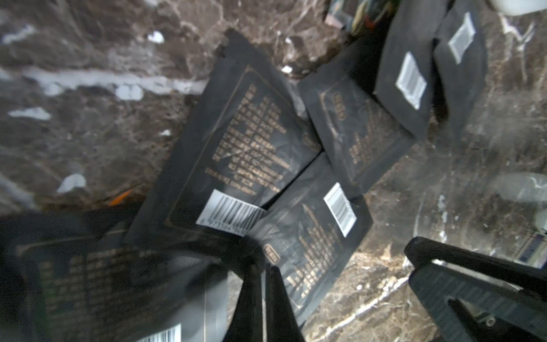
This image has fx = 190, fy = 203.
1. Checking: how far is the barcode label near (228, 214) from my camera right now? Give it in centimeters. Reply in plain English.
From the viewpoint of this photo, the barcode label near (228, 214) is 8.8 cm away.
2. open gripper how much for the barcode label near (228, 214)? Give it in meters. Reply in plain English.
The breadth of the barcode label near (228, 214) is about 0.016 m.
